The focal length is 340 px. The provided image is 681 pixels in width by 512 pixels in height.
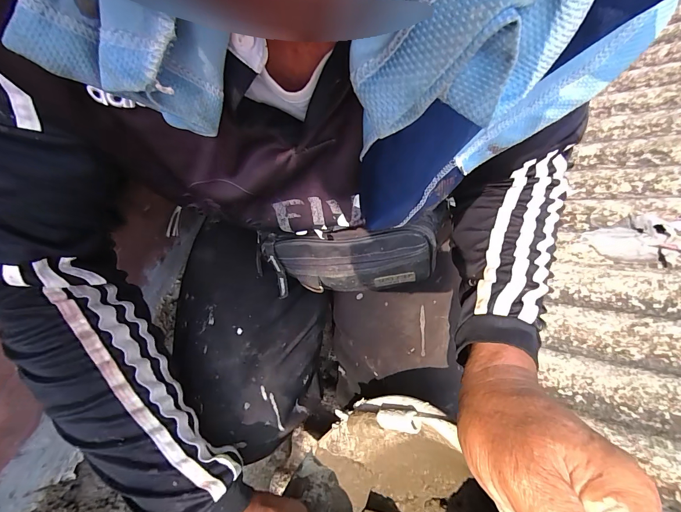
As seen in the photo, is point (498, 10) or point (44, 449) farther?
point (44, 449)

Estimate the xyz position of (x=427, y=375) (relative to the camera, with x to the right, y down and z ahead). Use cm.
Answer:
(10.4, 14.1, 40.1)

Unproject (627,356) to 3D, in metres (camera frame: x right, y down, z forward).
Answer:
(0.381, 0.134, 0.449)

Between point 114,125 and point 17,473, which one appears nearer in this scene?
point 114,125

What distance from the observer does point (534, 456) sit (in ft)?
0.539

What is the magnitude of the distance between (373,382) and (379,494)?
0.115 metres

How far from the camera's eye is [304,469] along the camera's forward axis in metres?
0.365

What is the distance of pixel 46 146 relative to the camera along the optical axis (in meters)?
0.200

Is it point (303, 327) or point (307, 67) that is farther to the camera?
point (303, 327)

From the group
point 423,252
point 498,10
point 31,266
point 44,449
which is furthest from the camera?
point 44,449

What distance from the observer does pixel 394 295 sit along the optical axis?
0.421m

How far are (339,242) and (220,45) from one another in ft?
0.661

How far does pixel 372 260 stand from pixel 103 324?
24.0cm

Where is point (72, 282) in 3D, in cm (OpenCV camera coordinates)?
(-19.9, 2.0, 25.1)

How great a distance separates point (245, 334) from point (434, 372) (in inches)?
8.77

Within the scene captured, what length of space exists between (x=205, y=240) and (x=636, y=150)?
30.19 inches

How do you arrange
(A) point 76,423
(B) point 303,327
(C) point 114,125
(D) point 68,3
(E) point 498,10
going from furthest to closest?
(B) point 303,327 → (A) point 76,423 → (C) point 114,125 → (D) point 68,3 → (E) point 498,10

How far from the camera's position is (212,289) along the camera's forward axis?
1.249 feet

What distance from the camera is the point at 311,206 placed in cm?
28.9

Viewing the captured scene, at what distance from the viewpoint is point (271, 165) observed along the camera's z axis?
24.1 centimetres

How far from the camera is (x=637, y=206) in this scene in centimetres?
56.1

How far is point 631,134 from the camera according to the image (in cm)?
65.5

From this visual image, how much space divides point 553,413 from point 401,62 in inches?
7.29
